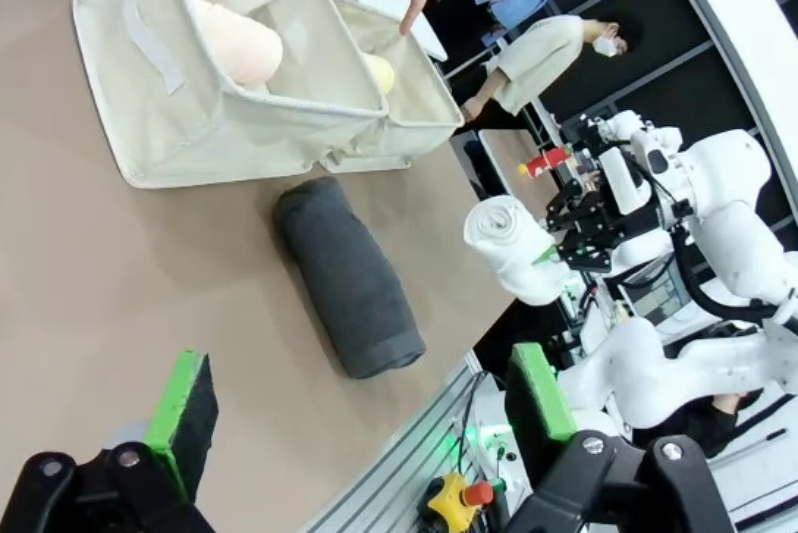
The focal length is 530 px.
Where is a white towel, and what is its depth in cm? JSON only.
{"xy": [499, 231], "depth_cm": 62.0}
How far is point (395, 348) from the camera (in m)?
0.493
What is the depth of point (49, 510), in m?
0.075
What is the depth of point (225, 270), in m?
0.464
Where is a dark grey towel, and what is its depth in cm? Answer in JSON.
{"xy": [349, 278], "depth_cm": 50.8}
